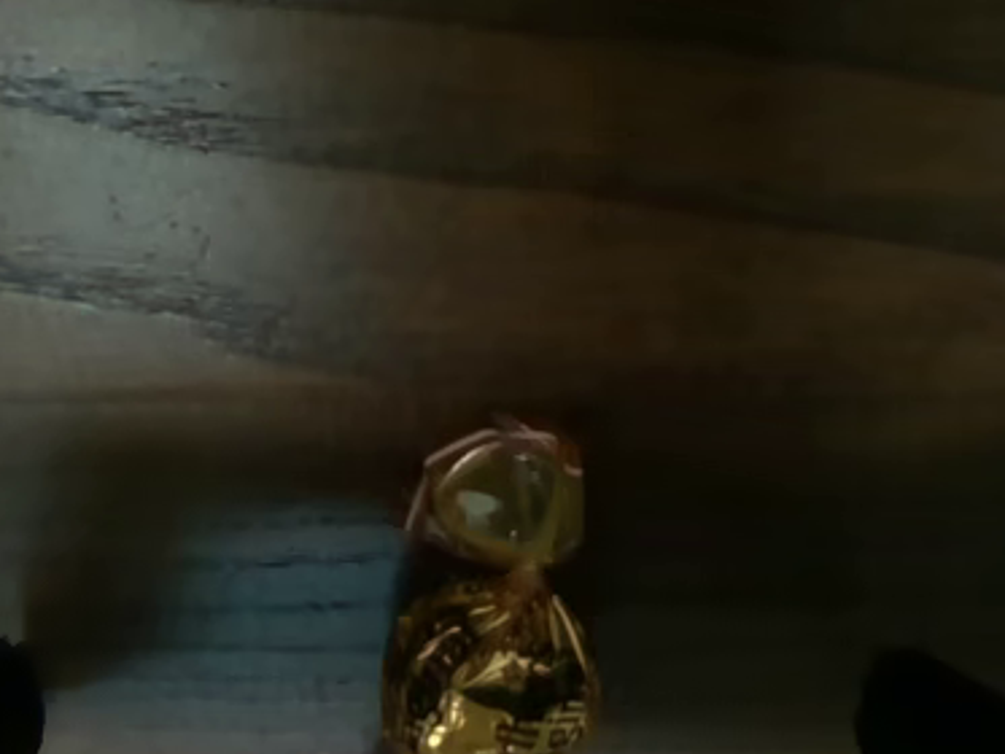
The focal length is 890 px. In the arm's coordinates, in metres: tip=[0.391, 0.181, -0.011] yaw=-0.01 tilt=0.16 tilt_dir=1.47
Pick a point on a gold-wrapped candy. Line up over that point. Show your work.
Gold-wrapped candy: pixel (491, 639)
Spot straight below the gripper: (461, 647)
Error right in the image ~ 0.003 m
Error up in the image ~ 0.008 m
Image right, in the arm's axes = (cos(yaw), sin(yaw)) = (cos(-0.01), sin(-0.01)) = (1.000, -0.010)
Image up, in the arm's axes = (-sin(yaw), cos(yaw)) = (0.010, 1.000)
Move = error right * image right + error up * image up = 0.003 * (1.000, -0.010) + 0.008 * (0.010, 1.000) = (0.003, 0.008) m
New position = tip + move = (0.391, 0.181) + (0.003, 0.008) = (0.394, 0.189) m
Length of the move = sqrt(0.003**2 + 0.008**2) = 0.009 m
Lined up before moving (within 0.02 m)? 0.009 < 0.02, so yes
